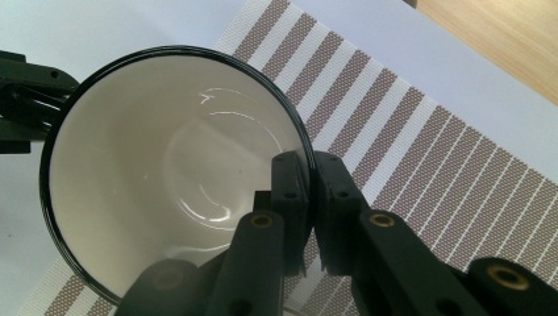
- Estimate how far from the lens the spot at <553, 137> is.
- It's 0.199 meters away.
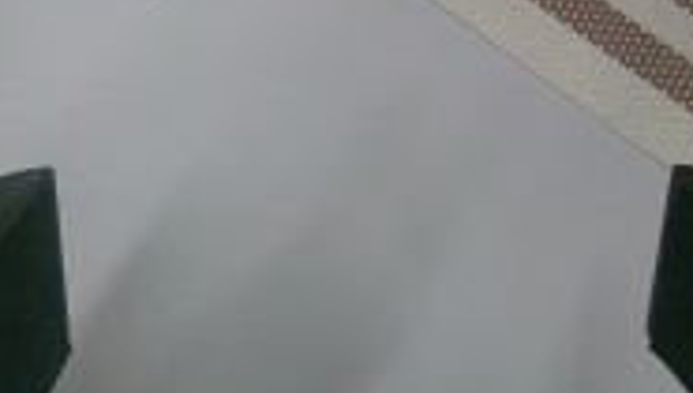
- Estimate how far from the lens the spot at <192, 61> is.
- It's 0.145 meters away.
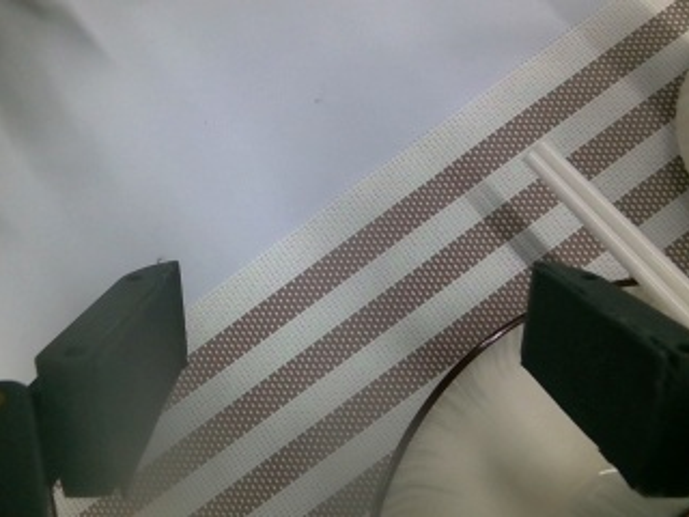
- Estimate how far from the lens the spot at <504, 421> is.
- It's 0.155 meters away.
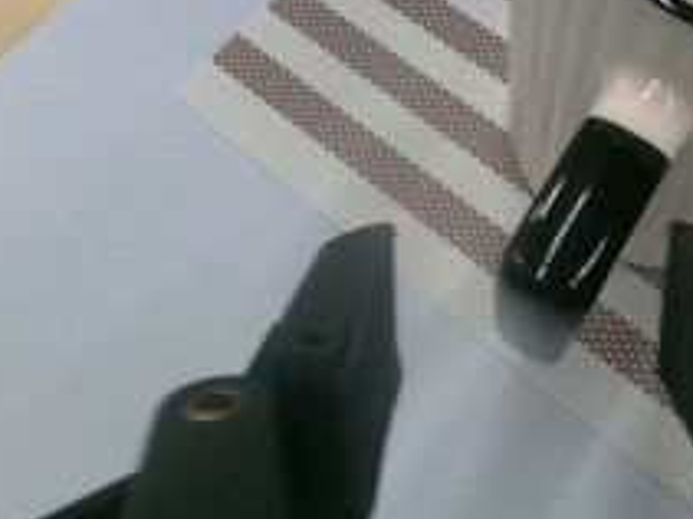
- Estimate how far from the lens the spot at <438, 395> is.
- It's 0.171 meters away.
